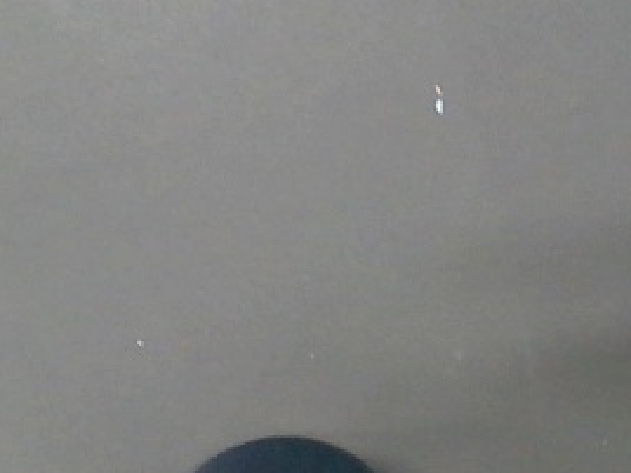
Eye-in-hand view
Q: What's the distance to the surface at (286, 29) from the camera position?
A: 20.9in
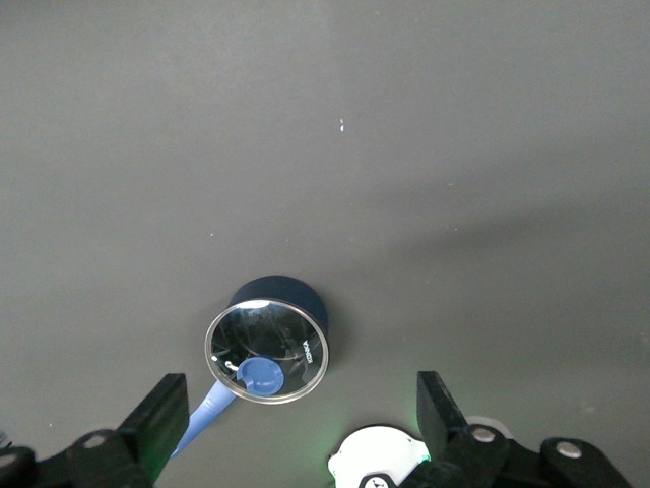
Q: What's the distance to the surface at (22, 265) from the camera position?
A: 23.7in
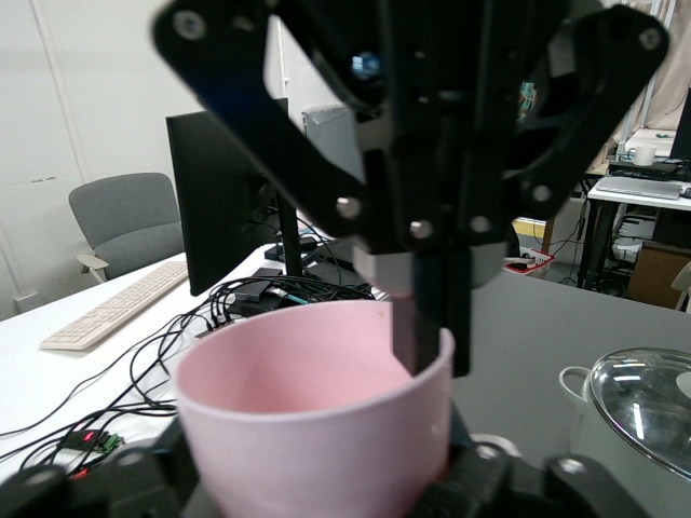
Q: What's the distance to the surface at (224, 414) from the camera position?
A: 3.5in
